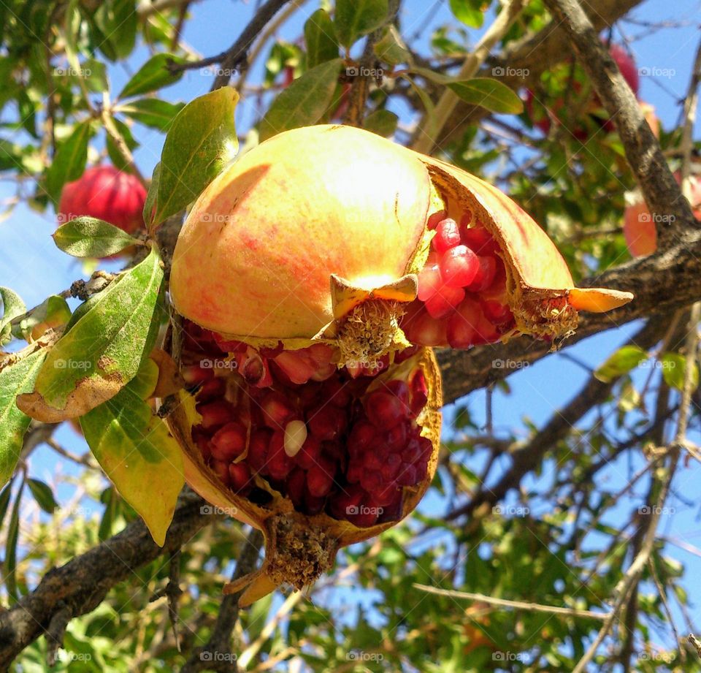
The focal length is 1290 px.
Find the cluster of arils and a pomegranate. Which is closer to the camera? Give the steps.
Cluster of arils: at (309, 426), depth ≈ 40.7 cm
Pomegranate: at (339, 330), depth ≈ 33.9 cm
Depths: 33.9 < 40.7
Closer to the camera: pomegranate
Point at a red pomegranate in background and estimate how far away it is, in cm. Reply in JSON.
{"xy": [559, 103], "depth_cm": 72.5}
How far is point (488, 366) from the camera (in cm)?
47.6
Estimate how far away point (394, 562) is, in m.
0.703
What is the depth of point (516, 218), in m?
0.359
